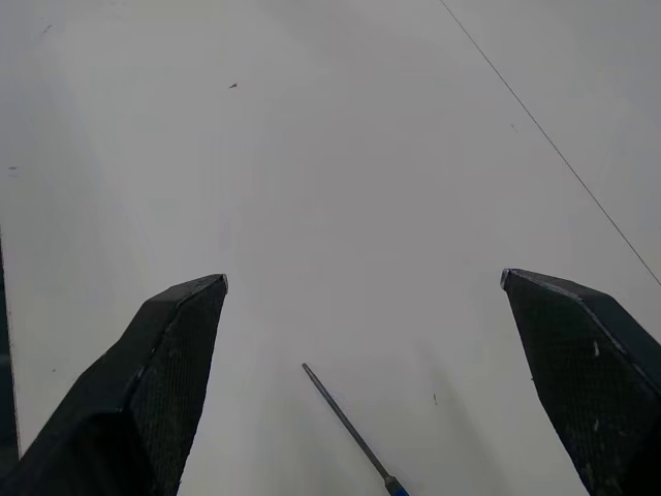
* **line length the surface at (537, 357) to the surface at (155, 336):** 3in
* **farther item, the surface at (537, 357) vs the surface at (335, 395):** the surface at (335, 395)
* **the surface at (335, 395) / the surface at (594, 473) distance:** 6in
* **the surface at (594, 473) depth (from camera):** 3in
* **the surface at (420, 262) depth value:** 10in
